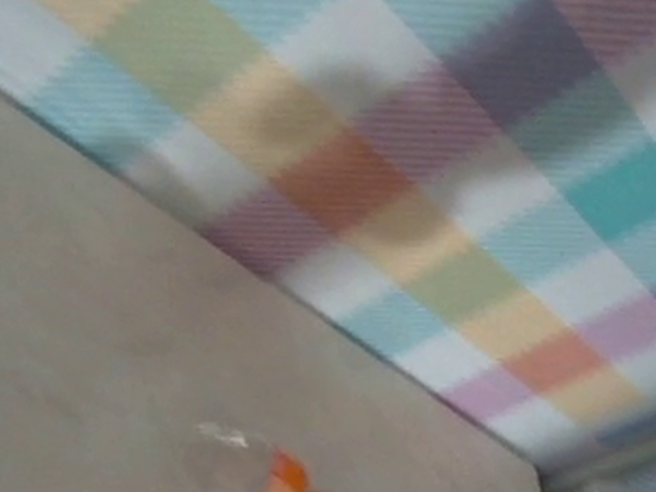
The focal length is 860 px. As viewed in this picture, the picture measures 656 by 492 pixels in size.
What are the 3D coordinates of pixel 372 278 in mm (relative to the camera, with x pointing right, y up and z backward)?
(42, -32, -805)

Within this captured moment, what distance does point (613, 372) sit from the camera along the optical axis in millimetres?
929

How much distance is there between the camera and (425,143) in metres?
0.691

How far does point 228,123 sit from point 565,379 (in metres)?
0.489

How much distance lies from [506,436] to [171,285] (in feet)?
1.685

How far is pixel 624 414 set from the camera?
99.2cm

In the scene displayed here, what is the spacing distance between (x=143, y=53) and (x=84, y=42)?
0.133 feet

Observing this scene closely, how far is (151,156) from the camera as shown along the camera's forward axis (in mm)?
695

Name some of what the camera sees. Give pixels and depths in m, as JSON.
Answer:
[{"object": "lone bottle", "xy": [261, 490], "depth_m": 0.571}]

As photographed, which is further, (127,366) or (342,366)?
(342,366)

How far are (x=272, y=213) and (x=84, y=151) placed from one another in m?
0.160

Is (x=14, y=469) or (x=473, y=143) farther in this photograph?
(x=473, y=143)

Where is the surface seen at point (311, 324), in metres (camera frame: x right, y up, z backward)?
(-0.015, -0.075, -0.812)

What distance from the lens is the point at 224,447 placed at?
2.058 feet

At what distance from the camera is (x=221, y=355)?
2.261 ft

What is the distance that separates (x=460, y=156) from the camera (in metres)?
0.701

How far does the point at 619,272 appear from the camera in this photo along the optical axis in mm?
806

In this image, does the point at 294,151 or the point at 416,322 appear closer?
the point at 294,151
